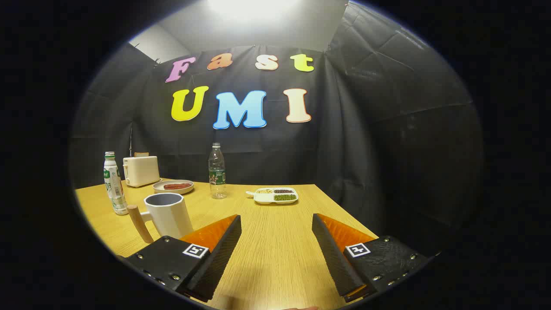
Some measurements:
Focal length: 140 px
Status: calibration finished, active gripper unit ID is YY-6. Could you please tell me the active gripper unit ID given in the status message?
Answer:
The active gripper unit ID is YY-6.
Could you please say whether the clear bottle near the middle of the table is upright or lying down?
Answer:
It is upright.
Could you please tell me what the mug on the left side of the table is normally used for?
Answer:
It is normally used for drinking beverages such as coffee or tea.
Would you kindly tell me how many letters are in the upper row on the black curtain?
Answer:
There are four letters in the upper row.
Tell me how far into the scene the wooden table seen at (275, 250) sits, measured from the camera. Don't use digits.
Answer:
Eight inches.
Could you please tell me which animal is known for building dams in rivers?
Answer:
The beaver is known for building dams in rivers.
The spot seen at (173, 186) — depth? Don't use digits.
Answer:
Twenty inches.
